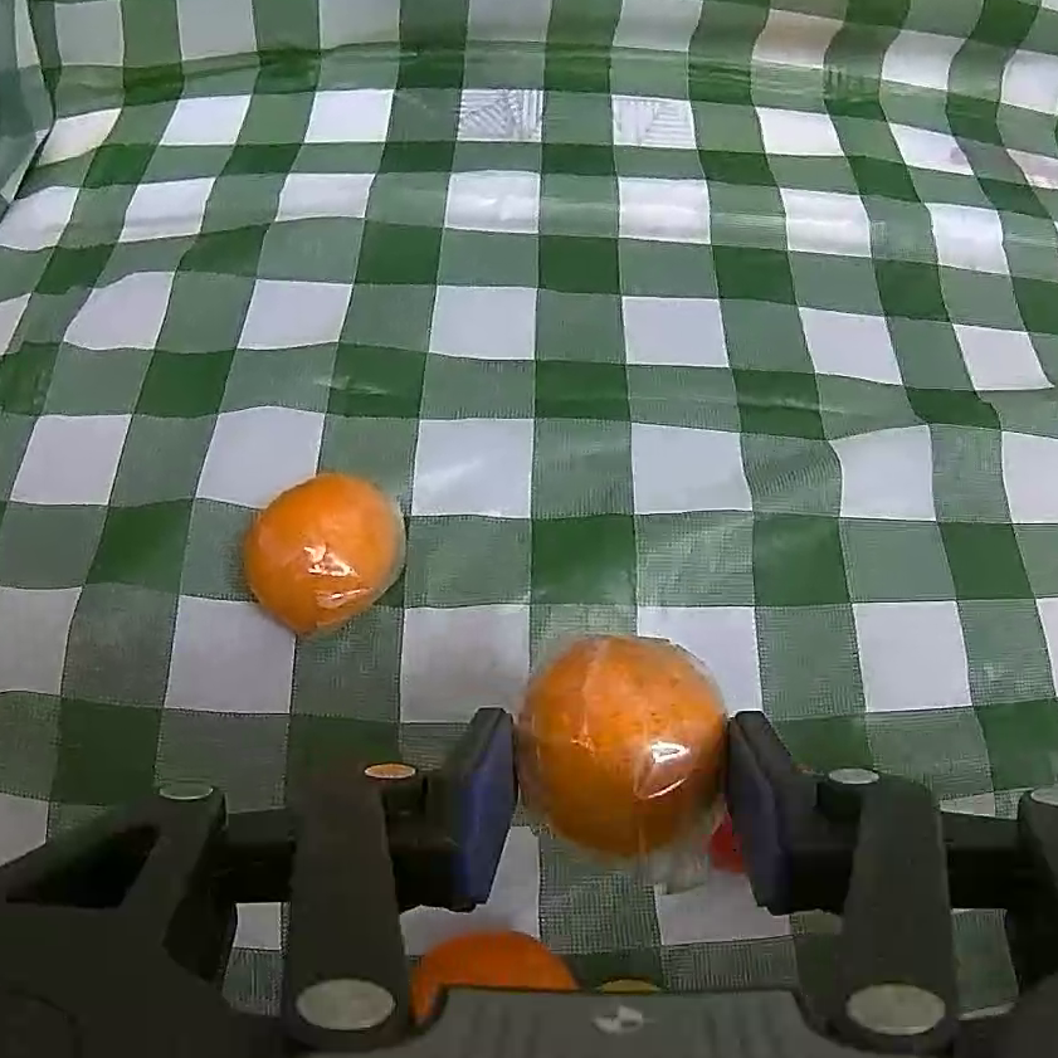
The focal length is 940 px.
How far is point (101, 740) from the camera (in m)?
0.19
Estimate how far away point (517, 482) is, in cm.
25.4
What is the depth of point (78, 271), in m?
0.27
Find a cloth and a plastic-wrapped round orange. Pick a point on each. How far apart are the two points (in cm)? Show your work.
Cloth: at (990, 209), depth ≈ 34.5 cm
Plastic-wrapped round orange: at (620, 720), depth ≈ 13.1 cm
Difference across the image ≈ 21.0 cm
Depth difference = 34.5 - 13.1 = 21.4 cm
Distance = √(difference across the image² + depth difference²) = √(21.0² + 21.4²) = 30.0 cm
